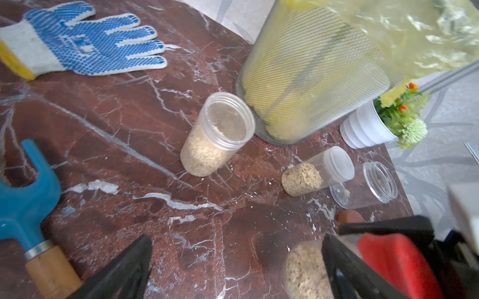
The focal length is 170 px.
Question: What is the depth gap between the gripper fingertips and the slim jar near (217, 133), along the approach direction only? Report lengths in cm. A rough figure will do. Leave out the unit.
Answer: 10

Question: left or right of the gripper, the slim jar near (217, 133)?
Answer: left

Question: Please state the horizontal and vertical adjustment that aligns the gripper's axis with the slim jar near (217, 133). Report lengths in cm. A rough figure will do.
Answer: left: 2, up: 2

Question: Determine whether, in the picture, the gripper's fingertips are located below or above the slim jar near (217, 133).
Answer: below

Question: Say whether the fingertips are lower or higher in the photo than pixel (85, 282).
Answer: higher

